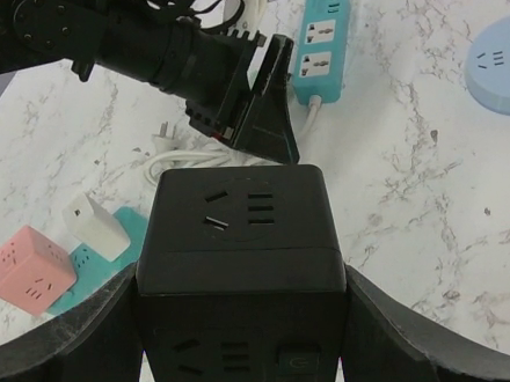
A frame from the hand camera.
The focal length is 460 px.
**Once the photo is flipped top to bottom, which side of the frame holds the pink plug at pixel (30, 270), left or right?**
left

**A gripper sweeps horizontally across the image from the right edge to the left edge. Which does it pass first, the pink plug or the black cube socket?**
the black cube socket

**If you walked around to the far side and faced the camera, would the black cube socket be on your left or right relative to the teal power strip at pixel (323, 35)?**
right

**Adding atmospheric haze in post, where far objects fade toward gray, which of the teal power strip or the black cube socket would keep more of its original color?**
the black cube socket

**Zoomed in at the top of this image and scrolling down, which of the pink plug or the teal power strip comes into view first?**
the teal power strip

**Suppose a leash fixed at the camera lets a toy go as far as the teal power strip at most. Could the toy get to the black cube socket?**
yes

